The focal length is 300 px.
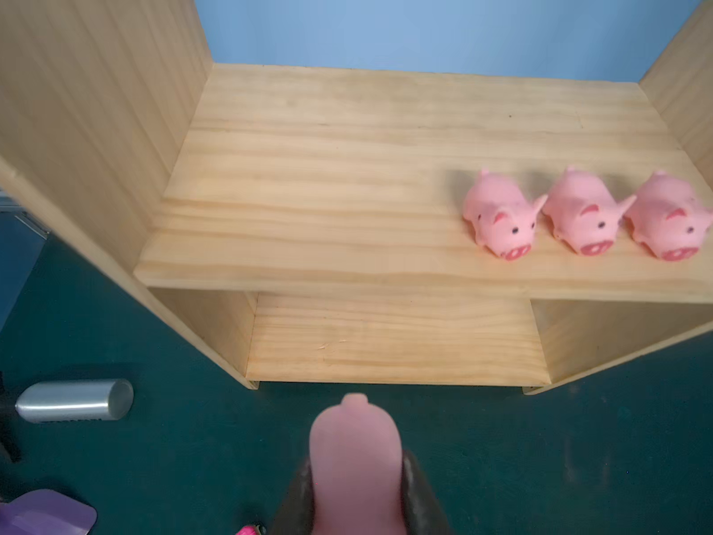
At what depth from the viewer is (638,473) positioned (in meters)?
0.371

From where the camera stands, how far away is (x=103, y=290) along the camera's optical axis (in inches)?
17.98

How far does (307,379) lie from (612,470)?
412 mm

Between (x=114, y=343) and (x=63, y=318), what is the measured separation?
0.303 ft

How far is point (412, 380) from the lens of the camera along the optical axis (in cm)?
35.1

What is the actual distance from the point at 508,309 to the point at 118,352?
21.47 inches

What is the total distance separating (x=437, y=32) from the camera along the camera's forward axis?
35.5 centimetres

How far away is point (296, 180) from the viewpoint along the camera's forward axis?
0.674 ft

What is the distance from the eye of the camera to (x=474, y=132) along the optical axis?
0.241 metres

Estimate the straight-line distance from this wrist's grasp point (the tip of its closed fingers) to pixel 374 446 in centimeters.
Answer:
1.0

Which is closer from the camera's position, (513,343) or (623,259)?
(623,259)

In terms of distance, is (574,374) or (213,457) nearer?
(574,374)

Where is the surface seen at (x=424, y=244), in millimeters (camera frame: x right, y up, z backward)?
(41, 12, -183)

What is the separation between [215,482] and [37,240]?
487 millimetres

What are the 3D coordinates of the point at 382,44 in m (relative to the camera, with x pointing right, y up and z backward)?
(0.029, 0.232, -0.361)

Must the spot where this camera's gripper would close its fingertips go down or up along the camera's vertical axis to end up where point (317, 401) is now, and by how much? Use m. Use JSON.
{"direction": "down", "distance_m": 0.111}

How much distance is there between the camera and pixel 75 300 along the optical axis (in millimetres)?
445

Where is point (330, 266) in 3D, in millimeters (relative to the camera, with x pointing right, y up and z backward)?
(-15, -1, -173)

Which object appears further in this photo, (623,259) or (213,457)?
(213,457)

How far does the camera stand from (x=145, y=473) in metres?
0.339

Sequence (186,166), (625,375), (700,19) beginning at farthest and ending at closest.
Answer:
(625,375)
(700,19)
(186,166)

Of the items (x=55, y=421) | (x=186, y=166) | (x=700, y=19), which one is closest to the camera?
(x=186, y=166)

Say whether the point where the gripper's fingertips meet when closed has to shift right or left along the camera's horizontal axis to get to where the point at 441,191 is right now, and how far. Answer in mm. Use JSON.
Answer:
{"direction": "right", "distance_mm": 59}

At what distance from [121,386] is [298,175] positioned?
0.357 meters

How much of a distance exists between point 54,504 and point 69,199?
0.393m

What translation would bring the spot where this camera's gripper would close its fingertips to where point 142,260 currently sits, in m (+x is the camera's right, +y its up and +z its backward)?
(-0.119, 0.063, -0.080)

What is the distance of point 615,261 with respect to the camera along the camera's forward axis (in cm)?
18.3
